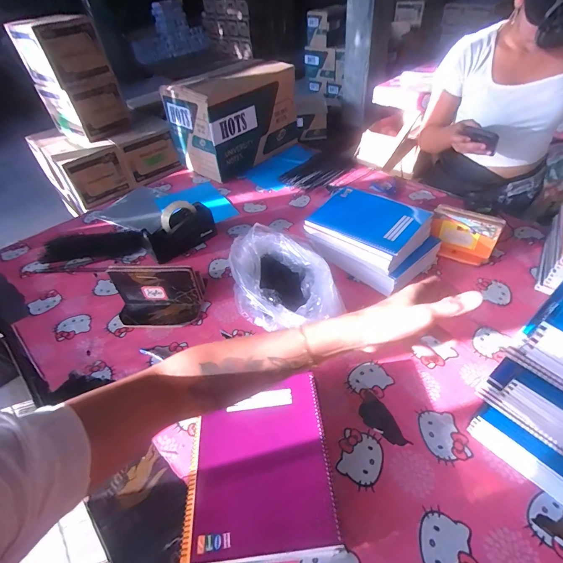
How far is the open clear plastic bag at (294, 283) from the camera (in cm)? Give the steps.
Endpoints: (257, 223), (285, 329)
True size ≈ 26.0 cm
Size in the image = √((285 - 257)² + (329 - 223)²) = 110 px
Focal length ≈ 330 px
Depth = focal length × true size / size in the image = 330 × 26.0 / 110 = 78.0 cm
